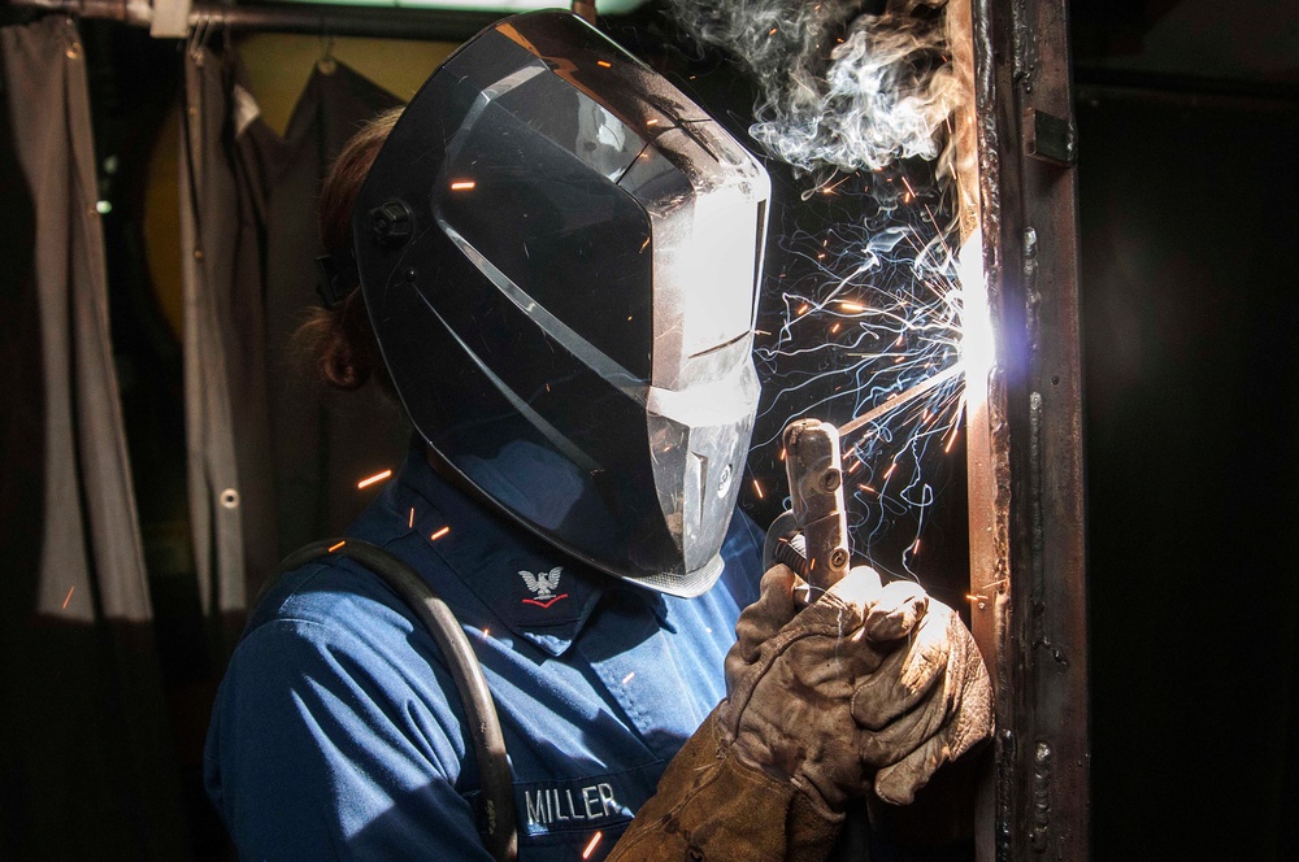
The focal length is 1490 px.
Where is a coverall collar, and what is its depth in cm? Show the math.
Location: (505, 562)
Opposite edges: (399, 482), (664, 622)
Size in the image = √((664 - 399)² + (622 - 482)²) = 300 px
Real size ≈ 18.2 cm
Depth = focal length · real size / size in the image = 1490 · 18.2 / 300 = 90.4 cm
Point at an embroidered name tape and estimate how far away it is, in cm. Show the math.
Location: (585, 801)
Opposite edges: (517, 814), (656, 784)
Size in the image = √((656 - 517)² + (814 - 784)²) = 142 px
Real size ≈ 8.0 cm
Depth = focal length · real size / size in the image = 1490 · 8.0 / 142 = 83.9 cm
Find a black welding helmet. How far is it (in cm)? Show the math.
Location: (570, 292)
Opposite edges: (492, 27), (659, 588)
Size in the image = √((659 - 492)² + (588 - 27)²) = 585 px
Real size ≈ 35.7 cm
Depth = focal length · real size / size in the image = 1490 · 35.7 / 585 = 90.9 cm
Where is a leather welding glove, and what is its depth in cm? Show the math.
Location: (920, 701)
Opposite edges: (896, 802), (943, 605)
Size in the image = √((943 - 896)² + (802 - 605)²) = 203 px
Real size ≈ 10.3 cm
Depth = focal length · real size / size in the image = 1490 · 10.3 / 203 = 75.6 cm
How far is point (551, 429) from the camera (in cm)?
90.9
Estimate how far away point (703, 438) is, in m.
0.912
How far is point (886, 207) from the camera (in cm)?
113.1
